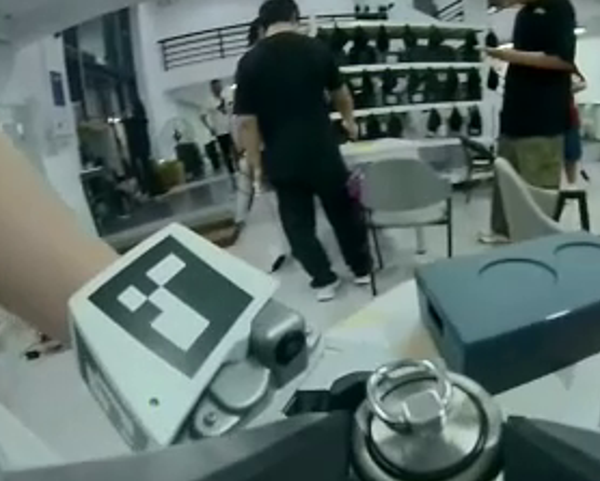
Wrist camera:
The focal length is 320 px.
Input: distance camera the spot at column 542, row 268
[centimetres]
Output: 26.2 centimetres
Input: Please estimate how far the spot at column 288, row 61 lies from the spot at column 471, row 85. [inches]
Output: 97.3 inches
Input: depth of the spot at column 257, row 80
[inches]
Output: 62.6 inches
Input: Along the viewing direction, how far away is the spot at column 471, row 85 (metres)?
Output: 2.975 metres
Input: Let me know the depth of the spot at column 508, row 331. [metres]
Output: 0.201 metres
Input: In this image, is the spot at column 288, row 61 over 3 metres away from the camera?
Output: no
